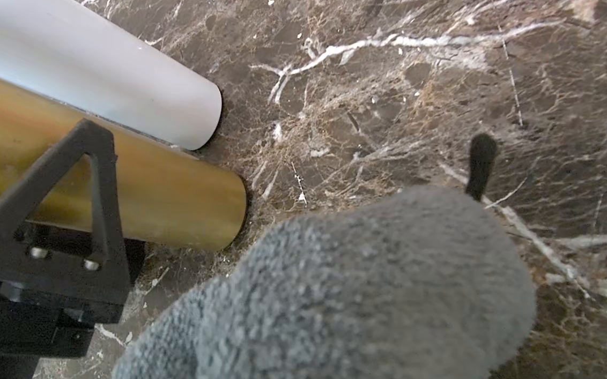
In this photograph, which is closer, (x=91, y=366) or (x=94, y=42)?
(x=94, y=42)

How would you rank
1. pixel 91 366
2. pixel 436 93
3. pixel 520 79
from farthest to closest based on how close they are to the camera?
pixel 91 366 > pixel 436 93 > pixel 520 79

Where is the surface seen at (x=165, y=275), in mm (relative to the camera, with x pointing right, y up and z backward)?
(-128, -75, -334)

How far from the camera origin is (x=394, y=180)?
219 millimetres

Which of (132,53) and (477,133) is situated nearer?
(477,133)

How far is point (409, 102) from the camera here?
0.736ft

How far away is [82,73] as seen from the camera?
0.246 metres

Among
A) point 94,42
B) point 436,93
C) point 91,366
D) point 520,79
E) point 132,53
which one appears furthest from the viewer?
point 91,366

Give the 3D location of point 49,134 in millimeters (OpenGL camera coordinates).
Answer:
(-124, 25, -177)

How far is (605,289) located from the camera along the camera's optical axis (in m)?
0.151

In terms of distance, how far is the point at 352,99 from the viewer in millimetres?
251

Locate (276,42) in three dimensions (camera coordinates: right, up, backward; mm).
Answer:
(-23, 117, -311)

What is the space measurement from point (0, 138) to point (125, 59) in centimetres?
12.1

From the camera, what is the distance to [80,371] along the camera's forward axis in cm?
38.8

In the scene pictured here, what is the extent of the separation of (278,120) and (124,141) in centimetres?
11.7

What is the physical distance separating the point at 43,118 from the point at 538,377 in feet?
0.849

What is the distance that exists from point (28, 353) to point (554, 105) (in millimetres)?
265

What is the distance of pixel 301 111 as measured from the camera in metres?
0.277

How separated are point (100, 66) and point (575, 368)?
0.314 meters

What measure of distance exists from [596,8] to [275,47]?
0.215m

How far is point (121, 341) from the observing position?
35.4 cm

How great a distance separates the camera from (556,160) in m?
0.172

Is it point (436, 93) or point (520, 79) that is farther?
point (436, 93)
